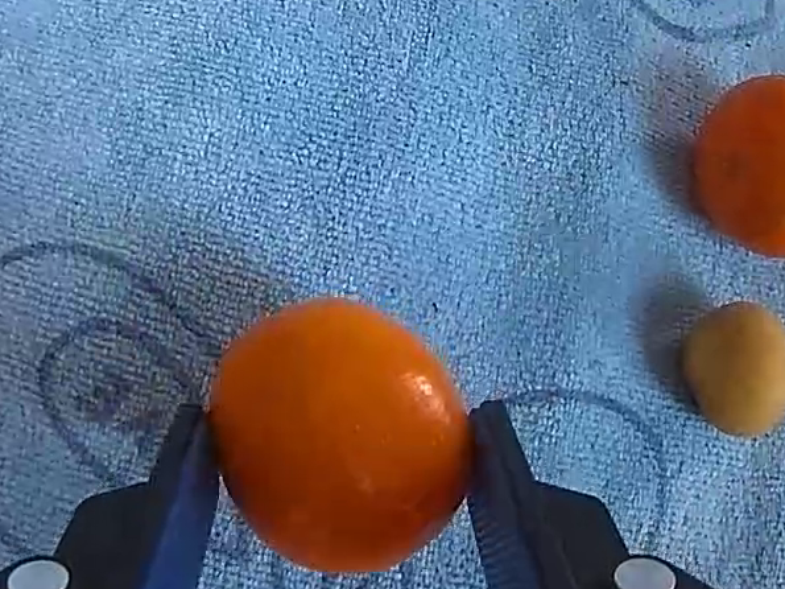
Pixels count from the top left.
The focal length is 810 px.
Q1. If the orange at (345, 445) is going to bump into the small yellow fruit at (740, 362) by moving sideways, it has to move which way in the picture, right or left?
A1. Right.

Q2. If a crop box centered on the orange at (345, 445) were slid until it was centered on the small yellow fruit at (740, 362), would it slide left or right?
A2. Right.

